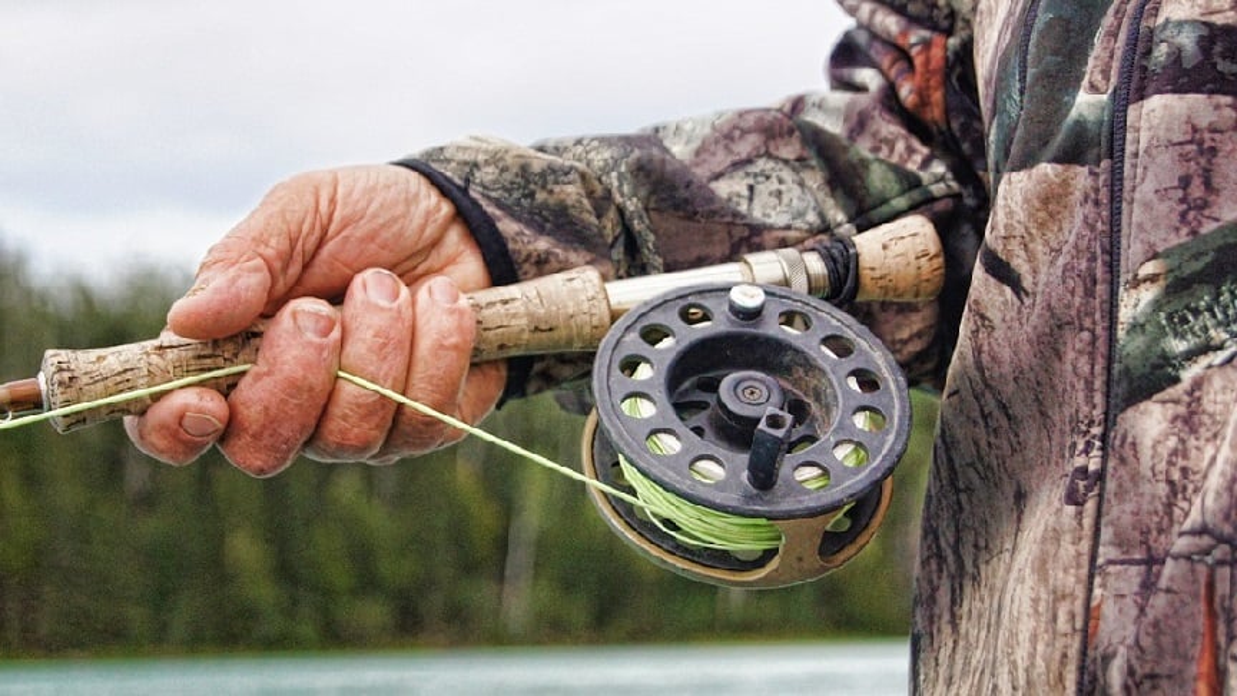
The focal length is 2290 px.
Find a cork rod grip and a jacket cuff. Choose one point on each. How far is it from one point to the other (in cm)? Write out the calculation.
Cork rod grip: at (494, 310), depth ≈ 72.5 cm
Jacket cuff: at (490, 255), depth ≈ 76.0 cm
Difference across the image ≈ 1.9 cm
Depth difference = 76.0 - 72.5 = 3.5 cm
Total distance = sqrt(difference across the image^2 + depth difference^2) = sqrt(1.9^2 + 3.5^2) = 4.0 cm
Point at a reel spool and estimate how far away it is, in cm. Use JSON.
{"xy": [746, 428], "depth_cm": 64.8}
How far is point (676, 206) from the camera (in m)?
0.784
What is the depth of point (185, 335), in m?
0.685
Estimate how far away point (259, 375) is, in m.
0.691
